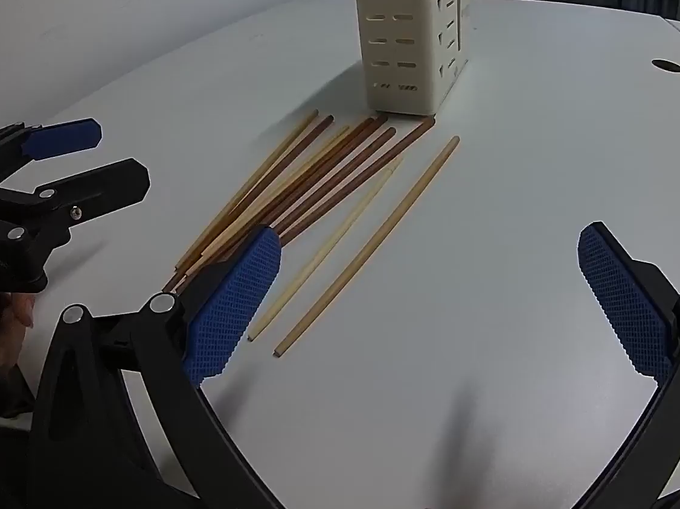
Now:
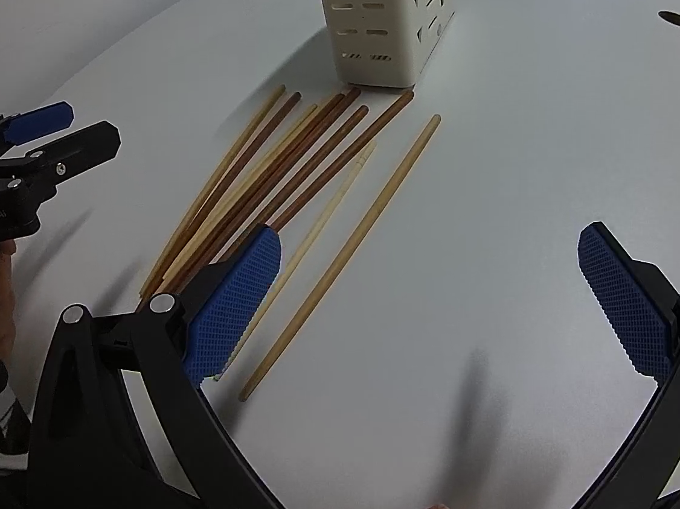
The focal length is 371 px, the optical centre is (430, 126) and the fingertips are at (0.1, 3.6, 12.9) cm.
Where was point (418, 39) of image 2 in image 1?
[440, 74]
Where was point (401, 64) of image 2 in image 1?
[426, 93]
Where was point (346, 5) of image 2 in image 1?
[381, 40]
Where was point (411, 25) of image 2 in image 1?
[435, 60]
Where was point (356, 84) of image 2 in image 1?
[384, 111]
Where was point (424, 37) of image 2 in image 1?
[444, 74]
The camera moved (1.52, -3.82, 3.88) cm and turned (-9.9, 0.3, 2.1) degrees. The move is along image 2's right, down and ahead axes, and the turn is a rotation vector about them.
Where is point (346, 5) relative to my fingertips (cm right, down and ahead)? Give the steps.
In image 1: (381, 40)
Lens distortion: too large to triangulate
Depth by eye ≈ 27.8 cm
Right of the camera ≈ -6.6 cm
Down from the camera ≈ -9.6 cm
From the fingertips = (right, down, depth) - fingertips = (-6.6, -9.6, 27.8) - (0.1, 3.6, 12.9) = (-6.7, -13.2, 14.9) cm
Would the fingertips close on that exact spot? no
